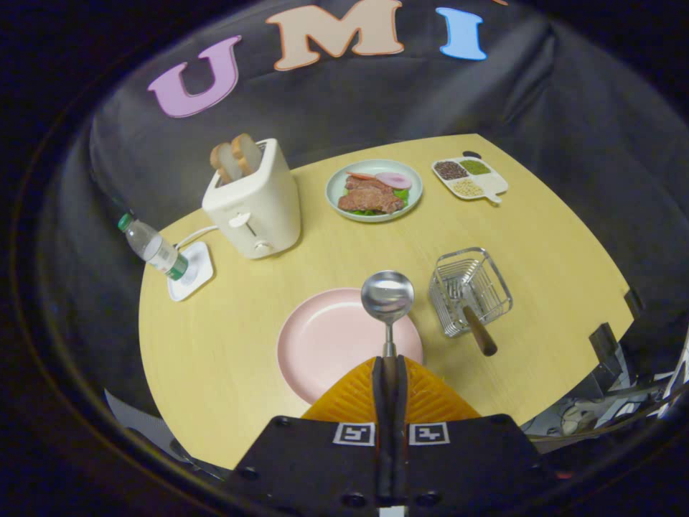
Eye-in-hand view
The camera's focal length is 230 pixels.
What's the camera depth reading for pixel x=284, y=403?

279 mm

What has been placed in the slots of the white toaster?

Slices of bread

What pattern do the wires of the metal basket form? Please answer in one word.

Grid

From where the camera is, is the round yellow table @ x=545, y=244 the more distant one compared to the divided snack tray @ x=470, y=178?

nope

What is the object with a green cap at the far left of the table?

A plastic bottle

Could you estimate how far the pink plate @ x=331, y=345 is from the camera?

316 mm

